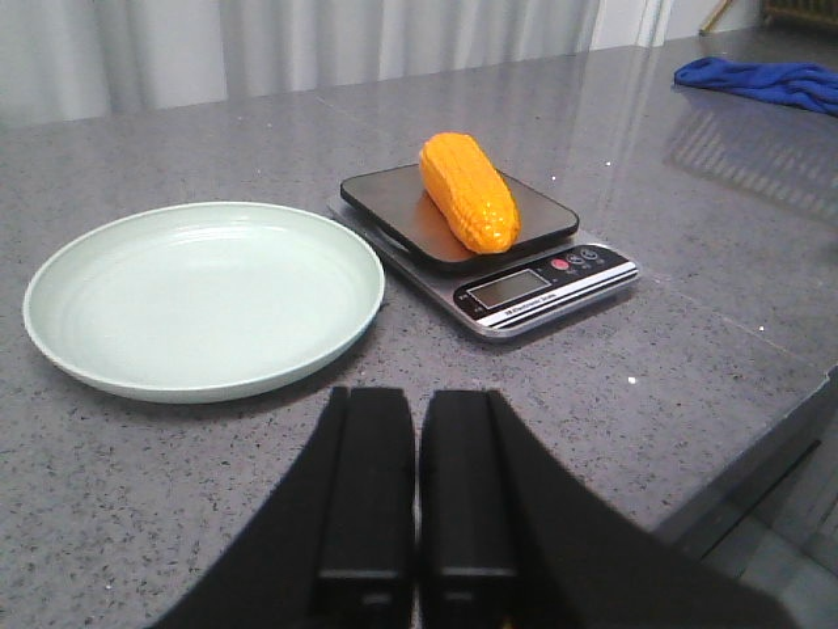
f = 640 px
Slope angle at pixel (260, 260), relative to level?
4°.

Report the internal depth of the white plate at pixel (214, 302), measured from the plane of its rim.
0.022 meters.

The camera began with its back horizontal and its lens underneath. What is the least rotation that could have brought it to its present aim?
55°.

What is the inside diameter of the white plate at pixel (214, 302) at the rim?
0.192 meters.

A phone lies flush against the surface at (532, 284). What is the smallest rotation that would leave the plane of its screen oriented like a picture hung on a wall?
88°.

